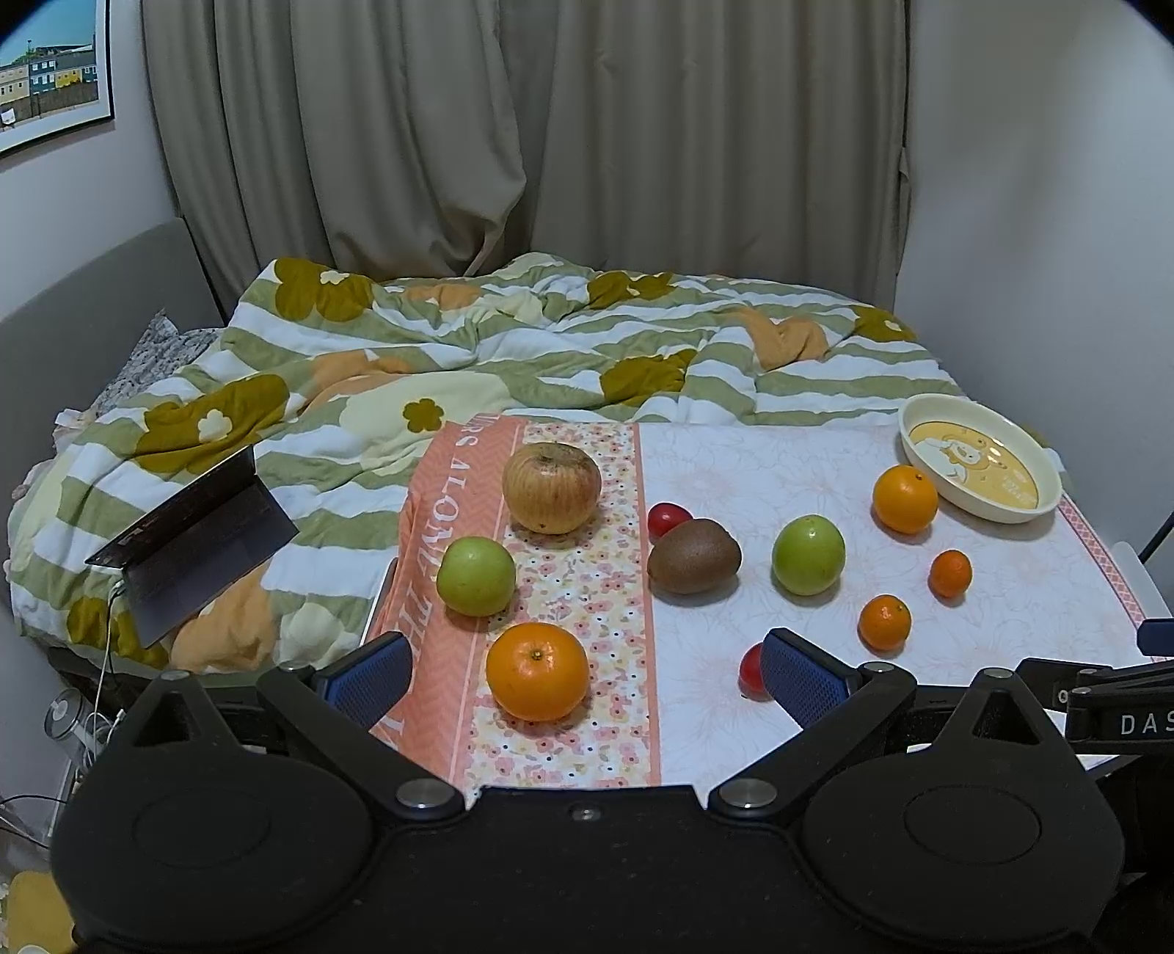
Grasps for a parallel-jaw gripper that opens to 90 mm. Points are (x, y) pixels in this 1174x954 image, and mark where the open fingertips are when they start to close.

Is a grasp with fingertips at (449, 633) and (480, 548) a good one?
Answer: Yes

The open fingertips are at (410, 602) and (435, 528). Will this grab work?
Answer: No

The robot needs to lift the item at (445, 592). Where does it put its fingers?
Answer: [[429, 579], [533, 562]]

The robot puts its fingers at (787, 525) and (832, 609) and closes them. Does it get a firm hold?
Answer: Yes

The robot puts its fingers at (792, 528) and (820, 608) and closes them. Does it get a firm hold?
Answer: Yes

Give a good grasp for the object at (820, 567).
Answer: [[762, 530], [851, 601]]

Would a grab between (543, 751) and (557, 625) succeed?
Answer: Yes

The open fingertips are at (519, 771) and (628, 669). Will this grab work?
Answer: No

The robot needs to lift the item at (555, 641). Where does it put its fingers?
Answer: [[473, 694], [604, 672]]

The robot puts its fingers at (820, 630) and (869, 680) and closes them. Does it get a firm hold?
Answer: No

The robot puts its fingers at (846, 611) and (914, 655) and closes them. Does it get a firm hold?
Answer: Yes

